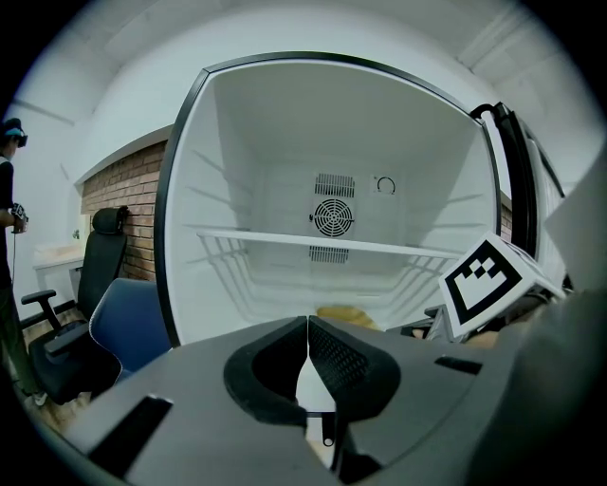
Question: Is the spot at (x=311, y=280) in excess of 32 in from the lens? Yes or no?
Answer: No

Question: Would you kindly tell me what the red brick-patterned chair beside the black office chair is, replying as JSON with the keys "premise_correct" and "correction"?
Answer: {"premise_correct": false, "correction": "The chair beside the black office chair is plain blue, not red and brick-patterned."}

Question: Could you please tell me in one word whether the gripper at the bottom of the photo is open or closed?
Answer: Closed

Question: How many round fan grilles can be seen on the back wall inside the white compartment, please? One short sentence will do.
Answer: There is one round fan grille.

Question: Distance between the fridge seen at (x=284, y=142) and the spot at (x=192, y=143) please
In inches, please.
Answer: 7.1 in

